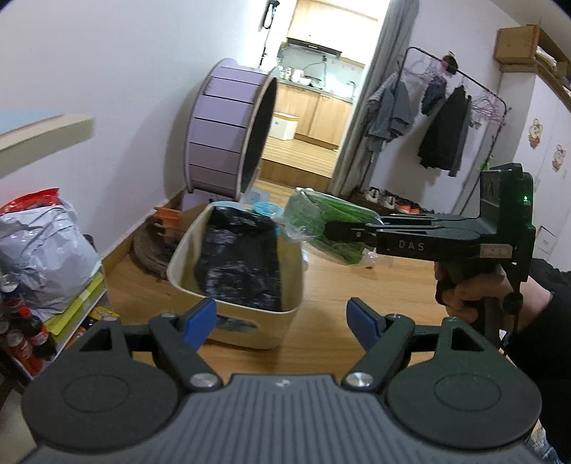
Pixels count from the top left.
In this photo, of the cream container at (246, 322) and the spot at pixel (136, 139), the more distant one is the spot at pixel (136, 139).
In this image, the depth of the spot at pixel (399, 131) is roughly 164.3 cm.
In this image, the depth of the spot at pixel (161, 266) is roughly 100.2 cm.
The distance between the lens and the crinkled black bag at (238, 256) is 29.3 cm.
